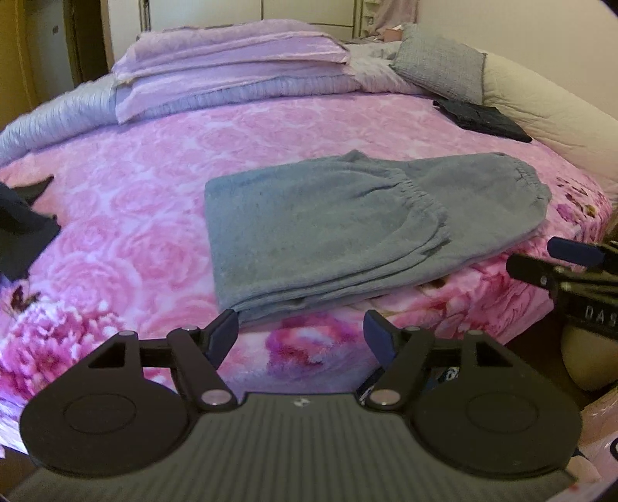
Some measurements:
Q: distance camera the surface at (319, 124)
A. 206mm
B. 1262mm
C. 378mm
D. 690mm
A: D
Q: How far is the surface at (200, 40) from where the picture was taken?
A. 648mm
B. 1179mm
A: A
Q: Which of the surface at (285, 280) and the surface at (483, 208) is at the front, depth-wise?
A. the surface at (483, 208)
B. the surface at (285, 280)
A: B
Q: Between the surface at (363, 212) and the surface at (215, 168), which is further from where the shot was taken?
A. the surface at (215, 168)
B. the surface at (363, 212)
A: A
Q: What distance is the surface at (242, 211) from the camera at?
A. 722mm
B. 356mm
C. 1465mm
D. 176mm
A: B
